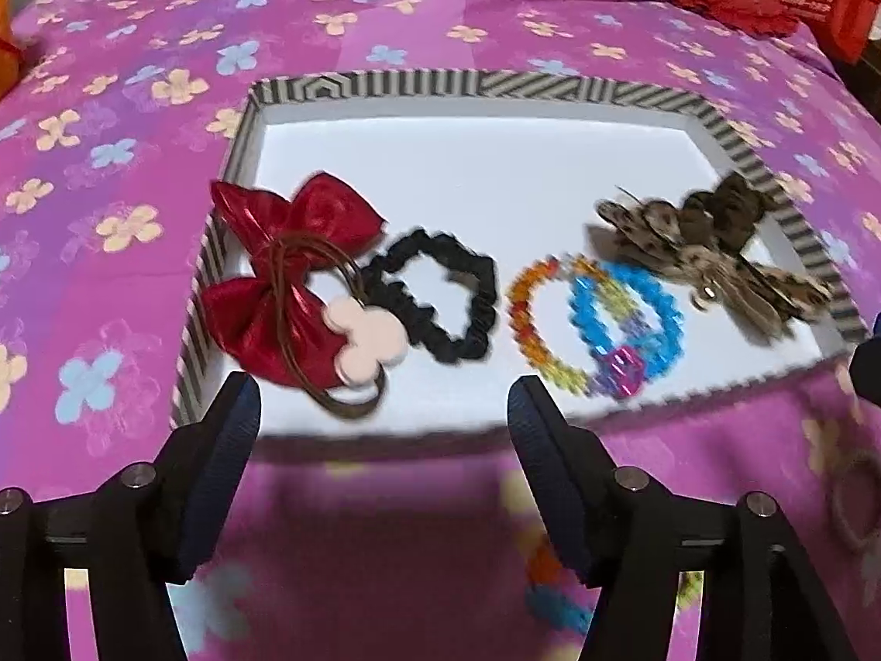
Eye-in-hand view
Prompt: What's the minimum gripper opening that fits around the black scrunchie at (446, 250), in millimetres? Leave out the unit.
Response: 60

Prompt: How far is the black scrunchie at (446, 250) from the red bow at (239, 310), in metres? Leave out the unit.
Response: 0.096

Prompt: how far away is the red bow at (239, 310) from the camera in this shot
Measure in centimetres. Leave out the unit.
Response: 18.2

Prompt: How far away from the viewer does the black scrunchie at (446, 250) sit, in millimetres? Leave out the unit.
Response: 217

